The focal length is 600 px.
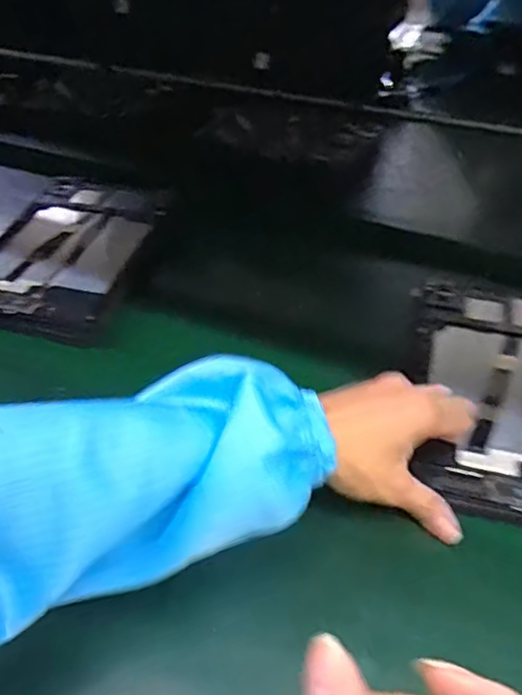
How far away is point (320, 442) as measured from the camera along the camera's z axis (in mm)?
343

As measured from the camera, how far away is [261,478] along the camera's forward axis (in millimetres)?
310

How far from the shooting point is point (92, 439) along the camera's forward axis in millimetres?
275

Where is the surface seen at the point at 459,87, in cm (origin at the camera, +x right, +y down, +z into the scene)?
(28.2, -36.9, 100.5)

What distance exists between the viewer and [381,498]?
1.212 ft

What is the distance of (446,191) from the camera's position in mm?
777

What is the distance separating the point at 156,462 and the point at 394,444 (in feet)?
0.496

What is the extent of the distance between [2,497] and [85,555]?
0.050m

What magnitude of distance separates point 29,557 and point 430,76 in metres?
0.952

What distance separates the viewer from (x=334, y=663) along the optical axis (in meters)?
0.161

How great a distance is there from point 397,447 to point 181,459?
14.0cm

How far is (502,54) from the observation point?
999 mm

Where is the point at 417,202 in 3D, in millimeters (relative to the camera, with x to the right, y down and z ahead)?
(177, -159, 774)

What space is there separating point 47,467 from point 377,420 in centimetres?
19.9

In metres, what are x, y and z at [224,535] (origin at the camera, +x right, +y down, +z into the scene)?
(-0.021, 0.105, 0.312)

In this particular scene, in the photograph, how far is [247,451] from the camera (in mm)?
307

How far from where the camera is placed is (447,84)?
1002 millimetres

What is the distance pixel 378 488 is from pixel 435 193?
50.4cm
